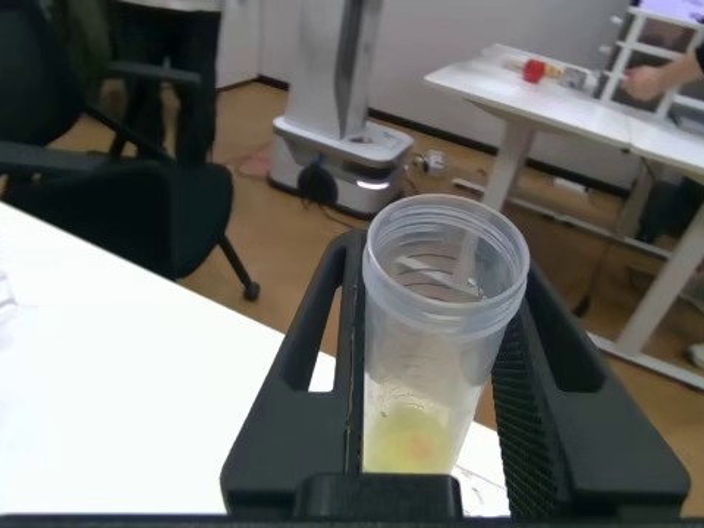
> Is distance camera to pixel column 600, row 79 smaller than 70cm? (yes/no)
No
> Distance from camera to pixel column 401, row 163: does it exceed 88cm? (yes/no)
Yes
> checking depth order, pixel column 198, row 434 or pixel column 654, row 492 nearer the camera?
Pixel column 654, row 492
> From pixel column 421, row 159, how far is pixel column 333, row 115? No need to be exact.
89cm
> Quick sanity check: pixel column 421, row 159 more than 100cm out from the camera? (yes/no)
Yes
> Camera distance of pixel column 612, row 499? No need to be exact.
8cm
